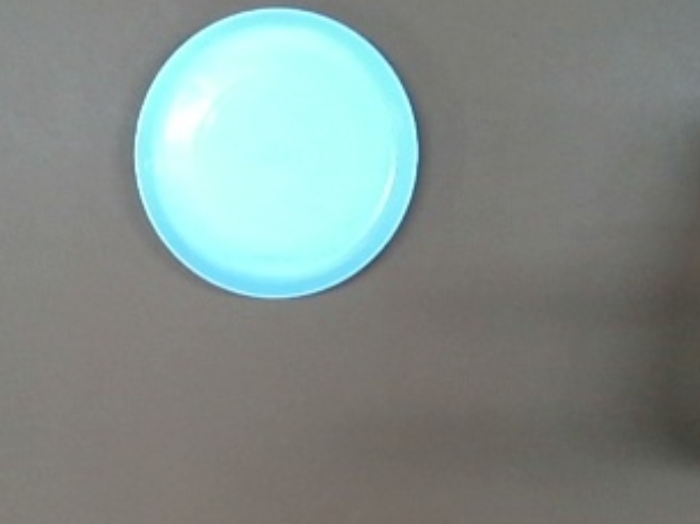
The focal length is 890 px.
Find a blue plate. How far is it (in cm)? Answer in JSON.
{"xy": [273, 136], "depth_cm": 58.6}
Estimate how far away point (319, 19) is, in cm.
55.9
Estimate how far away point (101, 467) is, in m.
0.646
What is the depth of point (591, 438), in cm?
62.9
